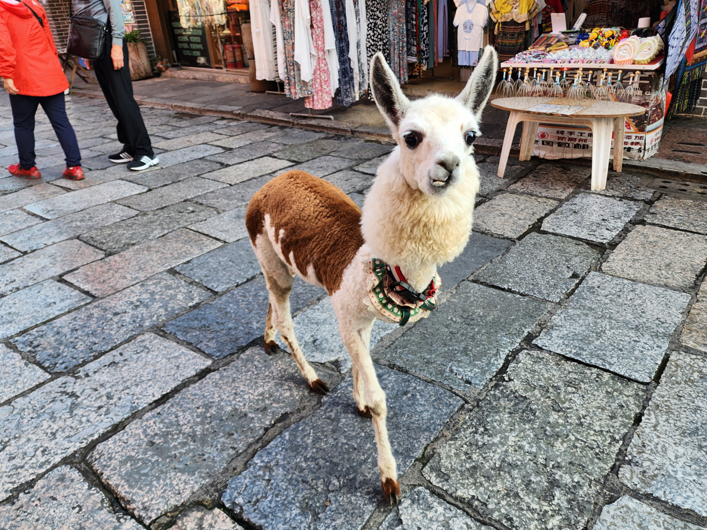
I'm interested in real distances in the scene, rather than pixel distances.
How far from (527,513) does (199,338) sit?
5.87 ft

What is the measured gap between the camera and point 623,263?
3.10 metres

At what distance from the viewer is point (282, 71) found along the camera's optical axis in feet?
21.7

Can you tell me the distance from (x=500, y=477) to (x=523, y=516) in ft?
0.52

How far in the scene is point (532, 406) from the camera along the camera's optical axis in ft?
6.77

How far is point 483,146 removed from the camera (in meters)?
5.45

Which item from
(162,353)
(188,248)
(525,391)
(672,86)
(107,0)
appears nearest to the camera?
(525,391)

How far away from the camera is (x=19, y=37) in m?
4.47

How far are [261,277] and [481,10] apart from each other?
571 centimetres

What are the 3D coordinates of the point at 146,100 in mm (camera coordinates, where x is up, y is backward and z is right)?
(2996, -8946, -3762)

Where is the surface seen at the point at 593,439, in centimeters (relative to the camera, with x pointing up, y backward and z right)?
(-68, -189, 93)

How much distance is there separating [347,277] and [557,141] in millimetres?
4106

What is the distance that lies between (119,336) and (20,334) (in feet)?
1.85

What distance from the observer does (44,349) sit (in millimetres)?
2599

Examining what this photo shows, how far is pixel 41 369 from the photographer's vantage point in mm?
2450

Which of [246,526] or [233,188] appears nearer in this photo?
[246,526]

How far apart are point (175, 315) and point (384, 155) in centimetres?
327

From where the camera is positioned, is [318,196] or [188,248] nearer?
[318,196]

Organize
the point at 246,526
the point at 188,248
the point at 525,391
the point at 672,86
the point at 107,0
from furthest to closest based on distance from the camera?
the point at 672,86
the point at 107,0
the point at 188,248
the point at 525,391
the point at 246,526

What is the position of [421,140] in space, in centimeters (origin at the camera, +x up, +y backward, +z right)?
(35, -137, 19)

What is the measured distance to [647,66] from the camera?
4.33 metres

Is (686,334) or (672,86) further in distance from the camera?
(672,86)

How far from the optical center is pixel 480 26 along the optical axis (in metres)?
6.99
